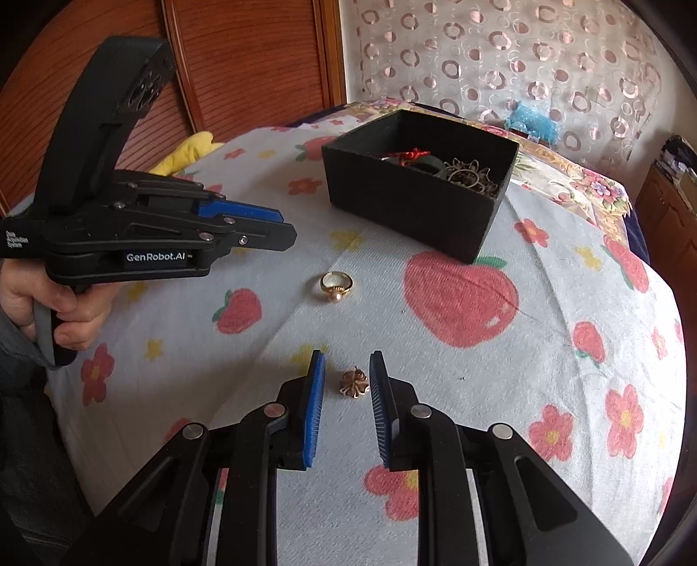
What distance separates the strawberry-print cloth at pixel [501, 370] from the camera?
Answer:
5.0 inches
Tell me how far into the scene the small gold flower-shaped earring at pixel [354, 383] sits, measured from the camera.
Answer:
5.1 inches
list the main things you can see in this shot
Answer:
Two black grippers with blue jaw pads, a hand holding one of them, a gold ring, a small gold flower-shaped piece, a black box of jewelry, a fruit-and-flower print cloth, wooden panels and a patterned curtain.
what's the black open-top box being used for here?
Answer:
holding jewelry and small trinkets
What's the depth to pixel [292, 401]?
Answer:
3.4 inches
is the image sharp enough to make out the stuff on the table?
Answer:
Yes, the tabletop items are reasonably clear, though the corners are dark and the view has some wide-angle distortion.
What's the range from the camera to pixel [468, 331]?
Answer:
5.7 inches
